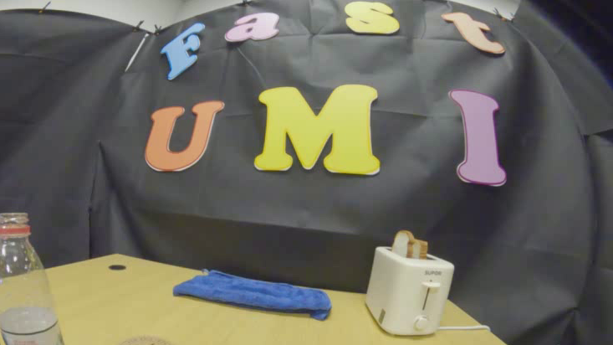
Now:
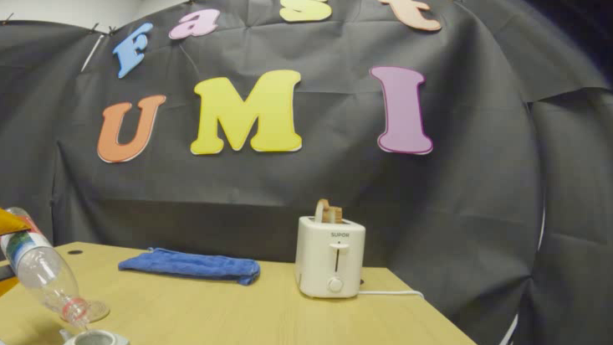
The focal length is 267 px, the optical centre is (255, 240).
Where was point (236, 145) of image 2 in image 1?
[307, 163]
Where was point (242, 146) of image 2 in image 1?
[313, 164]
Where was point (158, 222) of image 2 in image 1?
[214, 240]
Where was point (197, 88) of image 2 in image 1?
[262, 96]
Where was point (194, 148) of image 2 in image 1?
[258, 163]
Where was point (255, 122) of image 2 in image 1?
[329, 140]
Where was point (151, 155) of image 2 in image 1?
[208, 166]
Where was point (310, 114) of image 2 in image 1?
[388, 135]
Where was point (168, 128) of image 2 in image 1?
[227, 138]
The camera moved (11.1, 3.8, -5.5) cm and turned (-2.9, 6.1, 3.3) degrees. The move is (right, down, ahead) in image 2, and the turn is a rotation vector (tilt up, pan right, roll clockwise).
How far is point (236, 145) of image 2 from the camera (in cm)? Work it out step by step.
In image 1: (307, 163)
Lens distortion: too large to triangulate
Depth by eye ~ 74.5 cm
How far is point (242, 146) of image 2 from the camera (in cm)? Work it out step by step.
In image 1: (313, 164)
Lens distortion: too large to triangulate
Depth by eye ~ 74.0 cm
